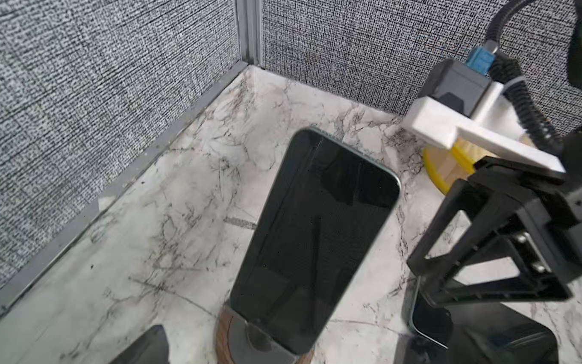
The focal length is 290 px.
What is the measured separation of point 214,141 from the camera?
425 millimetres

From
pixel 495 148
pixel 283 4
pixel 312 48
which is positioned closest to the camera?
pixel 495 148

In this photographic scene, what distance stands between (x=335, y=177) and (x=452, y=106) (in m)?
0.084

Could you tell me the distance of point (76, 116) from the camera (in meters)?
0.334

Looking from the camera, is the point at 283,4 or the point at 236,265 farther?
the point at 283,4

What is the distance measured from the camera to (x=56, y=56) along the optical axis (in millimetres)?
298

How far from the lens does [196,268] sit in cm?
31.5

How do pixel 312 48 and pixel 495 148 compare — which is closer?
pixel 495 148

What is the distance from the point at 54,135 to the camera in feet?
1.048

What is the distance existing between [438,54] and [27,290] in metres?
0.614

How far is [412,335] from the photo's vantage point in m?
0.286

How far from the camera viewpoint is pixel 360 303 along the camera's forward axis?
302 millimetres

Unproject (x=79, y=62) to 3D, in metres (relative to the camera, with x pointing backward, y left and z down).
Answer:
(-0.320, 0.225, -0.120)

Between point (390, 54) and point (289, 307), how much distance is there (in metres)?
0.453

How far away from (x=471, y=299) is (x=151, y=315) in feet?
0.907

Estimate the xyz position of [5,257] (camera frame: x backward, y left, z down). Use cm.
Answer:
(-31.0, 28.7, 7.1)

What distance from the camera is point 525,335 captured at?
0.928 ft

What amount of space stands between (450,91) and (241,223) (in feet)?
0.848

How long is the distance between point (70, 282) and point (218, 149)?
212 mm

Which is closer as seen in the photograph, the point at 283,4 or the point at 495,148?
the point at 495,148

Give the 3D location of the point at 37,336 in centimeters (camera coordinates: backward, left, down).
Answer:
(-27.3, 22.5, 12.8)

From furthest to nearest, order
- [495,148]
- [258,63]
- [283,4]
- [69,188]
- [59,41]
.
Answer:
[258,63], [283,4], [69,188], [59,41], [495,148]

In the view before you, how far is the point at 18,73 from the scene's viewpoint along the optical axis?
27.6 centimetres
